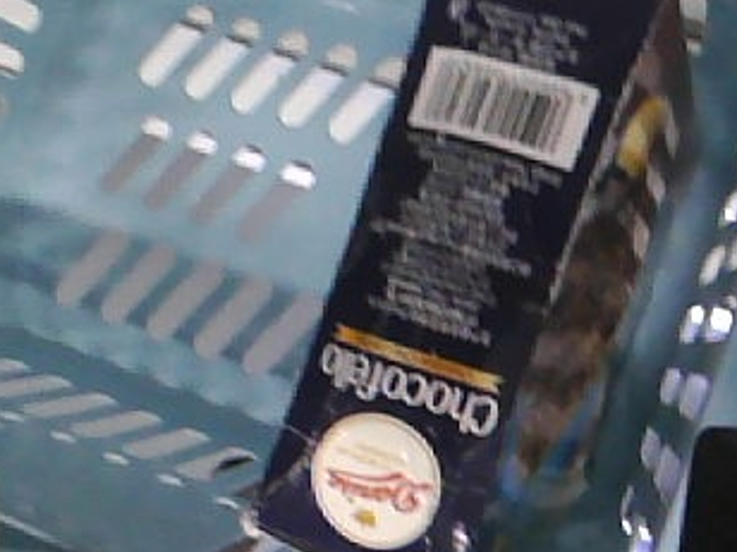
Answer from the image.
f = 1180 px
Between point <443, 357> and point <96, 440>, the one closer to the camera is point <443, 357>.
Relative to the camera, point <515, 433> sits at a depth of 20.2 centimetres.
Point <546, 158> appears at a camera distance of 19.9 centimetres.
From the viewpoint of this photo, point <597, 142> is 19.7 centimetres away.
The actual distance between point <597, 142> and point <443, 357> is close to 4.4 centimetres.
